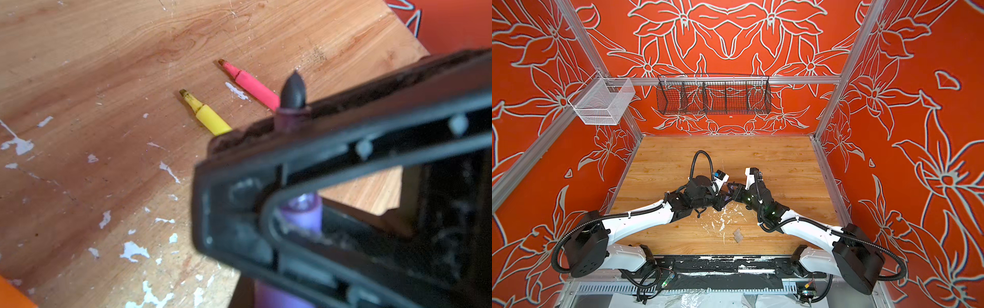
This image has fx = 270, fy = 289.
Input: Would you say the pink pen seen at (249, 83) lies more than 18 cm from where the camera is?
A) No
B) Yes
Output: B)
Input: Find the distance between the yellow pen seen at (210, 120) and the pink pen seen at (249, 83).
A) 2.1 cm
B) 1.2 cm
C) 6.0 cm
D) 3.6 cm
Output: C)
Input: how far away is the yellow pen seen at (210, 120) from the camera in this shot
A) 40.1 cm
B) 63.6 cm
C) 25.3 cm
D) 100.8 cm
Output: C)
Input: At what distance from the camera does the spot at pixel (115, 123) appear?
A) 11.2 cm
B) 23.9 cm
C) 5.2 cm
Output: B)
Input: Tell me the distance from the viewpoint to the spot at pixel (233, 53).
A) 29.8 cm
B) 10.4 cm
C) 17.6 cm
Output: A)
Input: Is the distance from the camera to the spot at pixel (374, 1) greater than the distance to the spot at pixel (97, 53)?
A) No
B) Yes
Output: B)
